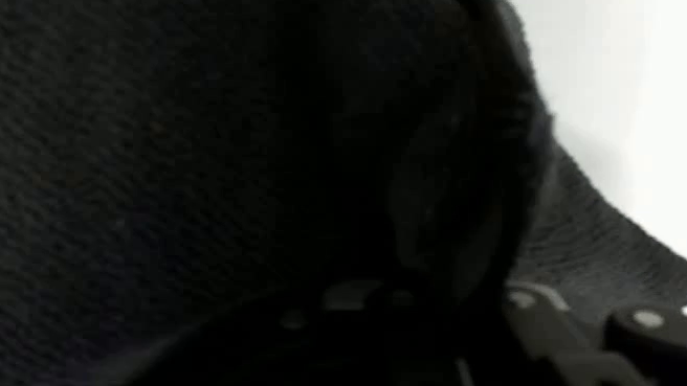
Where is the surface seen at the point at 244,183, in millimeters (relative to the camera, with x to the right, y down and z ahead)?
(-18, -2, 135)

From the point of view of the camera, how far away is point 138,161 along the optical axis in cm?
12.6

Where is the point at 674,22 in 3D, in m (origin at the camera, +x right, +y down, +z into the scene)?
(0.087, -0.045, 0.212)

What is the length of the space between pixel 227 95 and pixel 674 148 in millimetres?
143

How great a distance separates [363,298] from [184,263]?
0.103 ft

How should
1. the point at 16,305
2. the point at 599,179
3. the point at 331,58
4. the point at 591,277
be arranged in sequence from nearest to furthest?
the point at 16,305 → the point at 331,58 → the point at 591,277 → the point at 599,179

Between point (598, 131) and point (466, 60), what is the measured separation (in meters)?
0.084

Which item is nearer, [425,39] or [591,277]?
[425,39]

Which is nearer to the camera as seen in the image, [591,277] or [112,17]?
[112,17]

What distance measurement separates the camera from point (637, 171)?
21.7cm

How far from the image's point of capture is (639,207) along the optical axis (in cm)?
22.1

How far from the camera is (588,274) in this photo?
16.9 centimetres

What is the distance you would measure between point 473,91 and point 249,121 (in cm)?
4.0

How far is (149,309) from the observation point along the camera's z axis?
0.426 ft

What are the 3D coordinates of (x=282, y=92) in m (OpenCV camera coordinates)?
(-0.011, -0.018, 0.139)

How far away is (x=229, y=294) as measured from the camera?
13.6 centimetres

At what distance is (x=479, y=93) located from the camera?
136mm

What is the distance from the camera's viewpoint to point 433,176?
0.140 m

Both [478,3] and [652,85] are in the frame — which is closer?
[478,3]

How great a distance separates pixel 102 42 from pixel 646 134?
153 mm

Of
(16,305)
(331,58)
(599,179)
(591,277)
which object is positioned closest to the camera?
(16,305)

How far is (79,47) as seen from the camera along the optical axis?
0.121 meters

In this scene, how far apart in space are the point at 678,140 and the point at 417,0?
119 mm
